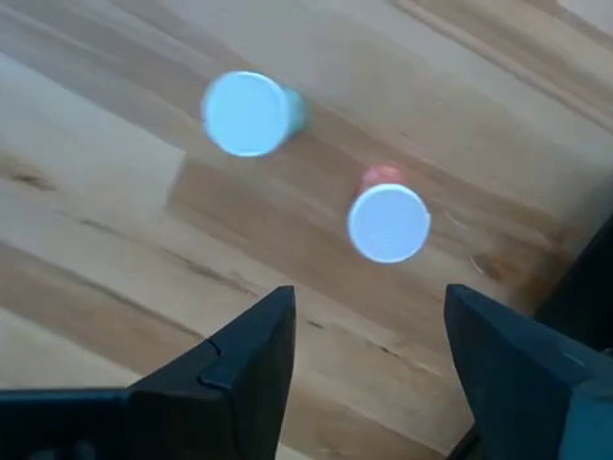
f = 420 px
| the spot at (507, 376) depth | 73 mm. |
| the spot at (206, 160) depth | 203 mm. |
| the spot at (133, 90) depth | 198 mm. |
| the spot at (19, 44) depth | 199 mm. |
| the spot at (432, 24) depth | 172 mm. |
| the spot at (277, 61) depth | 185 mm. |
